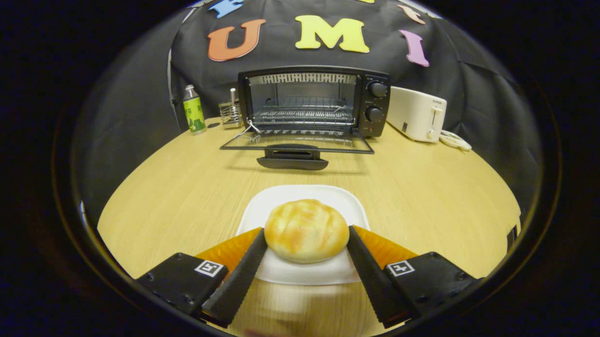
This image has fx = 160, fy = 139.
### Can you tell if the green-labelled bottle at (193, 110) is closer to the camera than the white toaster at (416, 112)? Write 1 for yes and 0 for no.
0

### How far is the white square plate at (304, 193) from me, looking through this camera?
I'd say 21.0 cm.

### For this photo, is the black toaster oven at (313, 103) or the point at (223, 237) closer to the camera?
It's the point at (223, 237).

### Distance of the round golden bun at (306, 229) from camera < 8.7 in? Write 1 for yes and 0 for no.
1

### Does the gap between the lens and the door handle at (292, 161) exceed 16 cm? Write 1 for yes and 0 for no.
1

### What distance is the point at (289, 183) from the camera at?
It's 24.0 cm away.

